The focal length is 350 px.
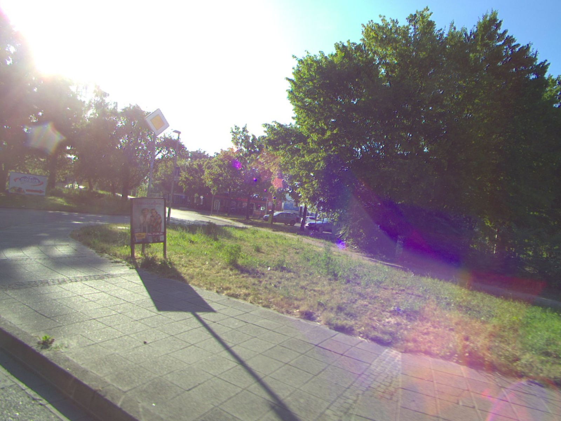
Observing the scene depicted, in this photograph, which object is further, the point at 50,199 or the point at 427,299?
the point at 50,199

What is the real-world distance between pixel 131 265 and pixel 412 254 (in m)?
11.0

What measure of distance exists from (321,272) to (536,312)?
4286mm

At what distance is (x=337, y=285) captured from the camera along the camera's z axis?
6.72 metres

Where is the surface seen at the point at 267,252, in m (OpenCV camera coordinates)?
(-0.41, 1.29, 11.02)

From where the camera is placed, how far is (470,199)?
15.8m

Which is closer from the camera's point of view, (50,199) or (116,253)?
(116,253)

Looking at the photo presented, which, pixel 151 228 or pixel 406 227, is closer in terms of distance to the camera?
pixel 151 228

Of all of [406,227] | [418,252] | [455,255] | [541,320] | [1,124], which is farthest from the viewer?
[1,124]

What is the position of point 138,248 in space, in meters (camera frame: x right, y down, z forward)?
(-3.42, 0.89, 8.47)

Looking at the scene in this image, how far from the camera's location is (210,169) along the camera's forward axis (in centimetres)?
4515

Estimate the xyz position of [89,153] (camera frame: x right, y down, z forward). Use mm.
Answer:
(-15150, -4365, 28291)

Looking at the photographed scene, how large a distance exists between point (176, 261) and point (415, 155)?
10281mm

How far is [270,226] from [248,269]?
2453 centimetres

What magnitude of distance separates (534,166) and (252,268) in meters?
15.3

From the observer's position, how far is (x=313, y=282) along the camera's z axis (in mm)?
6821

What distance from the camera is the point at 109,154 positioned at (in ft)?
107

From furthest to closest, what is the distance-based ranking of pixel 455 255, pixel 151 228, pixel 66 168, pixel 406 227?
pixel 66 168 → pixel 406 227 → pixel 455 255 → pixel 151 228

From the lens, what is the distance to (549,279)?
10.2 metres

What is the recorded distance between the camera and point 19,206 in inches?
797

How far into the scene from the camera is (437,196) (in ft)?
46.1

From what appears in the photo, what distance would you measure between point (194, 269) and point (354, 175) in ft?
26.4

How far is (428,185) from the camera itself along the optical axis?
45.6 feet
